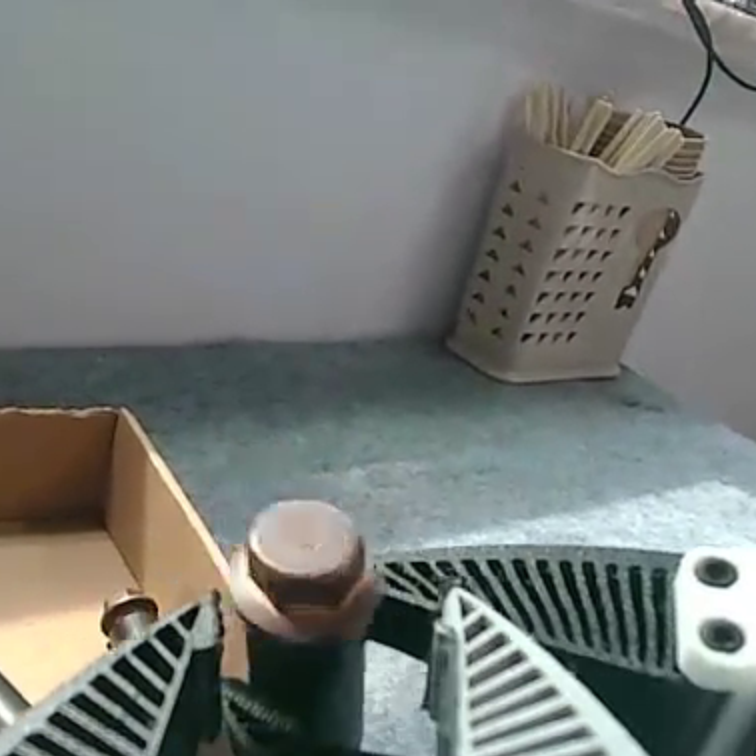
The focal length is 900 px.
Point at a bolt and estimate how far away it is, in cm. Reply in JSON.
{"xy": [307, 567], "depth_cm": 11.9}
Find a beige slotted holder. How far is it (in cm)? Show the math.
Location: (571, 261)
Endpoints: (486, 220), (657, 275)
Size in the image = √((657 − 486)² + (275 − 220)²) = 180 px
Actual size ≈ 12.3 cm
Depth = focal length × actual size / size in the image = 900 × 12.3 / 180 = 61.5 cm
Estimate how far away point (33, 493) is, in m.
0.360
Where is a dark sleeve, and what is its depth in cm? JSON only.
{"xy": [311, 703], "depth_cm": 13.0}
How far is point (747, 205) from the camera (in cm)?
69.8
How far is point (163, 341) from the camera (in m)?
0.547
